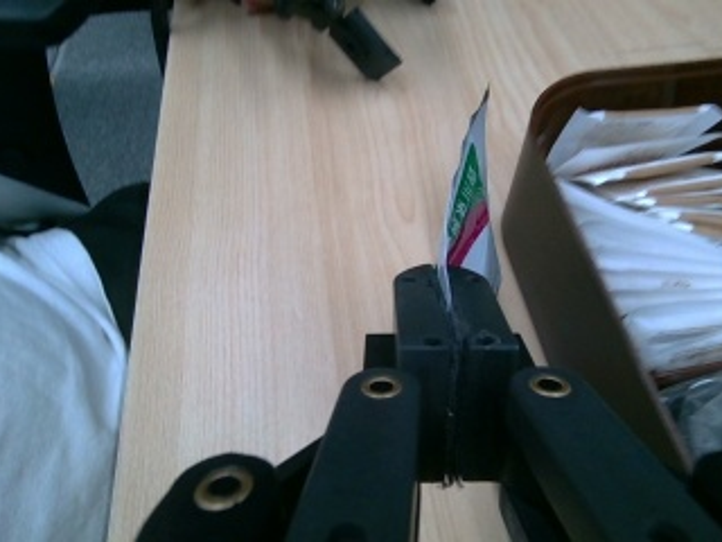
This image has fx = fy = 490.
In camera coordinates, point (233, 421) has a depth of 19 centimetres.
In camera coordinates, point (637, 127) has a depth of 20 centimetres.
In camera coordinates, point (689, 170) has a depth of 20 centimetres.
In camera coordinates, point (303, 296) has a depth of 22 centimetres.
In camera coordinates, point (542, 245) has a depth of 18 centimetres.
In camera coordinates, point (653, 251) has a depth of 16 centimetres.
